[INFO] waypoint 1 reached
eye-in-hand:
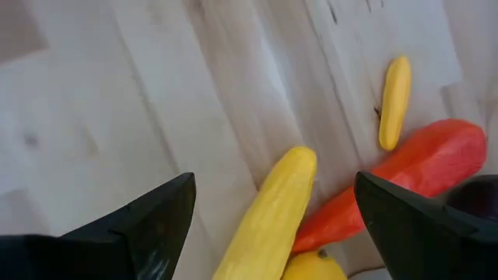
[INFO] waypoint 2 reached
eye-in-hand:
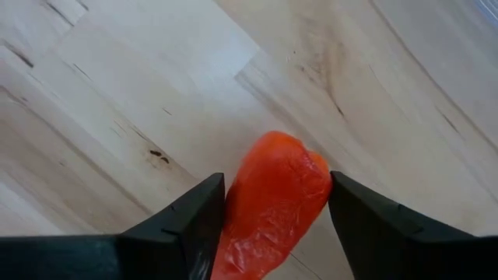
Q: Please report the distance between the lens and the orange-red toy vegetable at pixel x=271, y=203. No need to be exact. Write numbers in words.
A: nine centimetres
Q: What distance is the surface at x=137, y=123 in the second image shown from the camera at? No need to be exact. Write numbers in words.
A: twelve centimetres
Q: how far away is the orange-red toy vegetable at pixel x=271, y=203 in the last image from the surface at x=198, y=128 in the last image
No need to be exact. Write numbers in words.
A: six centimetres
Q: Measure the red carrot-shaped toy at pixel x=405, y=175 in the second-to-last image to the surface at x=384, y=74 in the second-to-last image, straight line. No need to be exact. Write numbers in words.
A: seven centimetres
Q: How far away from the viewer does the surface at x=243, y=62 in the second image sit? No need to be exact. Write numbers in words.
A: thirteen centimetres
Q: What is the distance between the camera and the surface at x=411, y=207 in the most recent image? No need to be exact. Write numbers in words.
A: thirteen centimetres
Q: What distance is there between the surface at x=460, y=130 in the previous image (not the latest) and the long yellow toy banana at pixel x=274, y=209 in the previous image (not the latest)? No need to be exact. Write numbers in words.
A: thirteen centimetres
